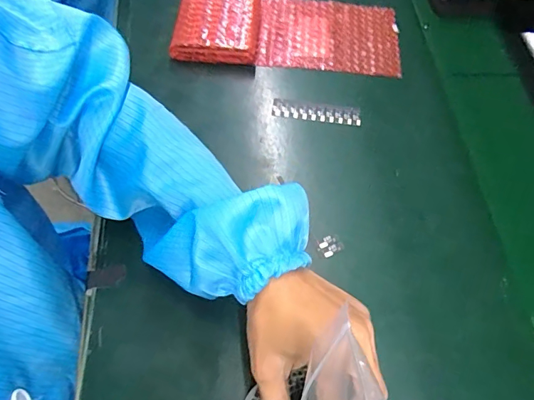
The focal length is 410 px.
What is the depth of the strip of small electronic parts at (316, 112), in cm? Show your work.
Edges: (271, 106), (361, 118)
Real size: about 10.1 cm
Size in pixels = sqrt((361 - 271)^2 + (118 - 106)^2) = 91 px
Depth = focal length * real size / size in pixels = 410 * 10.1 / 91 = 45.5 cm
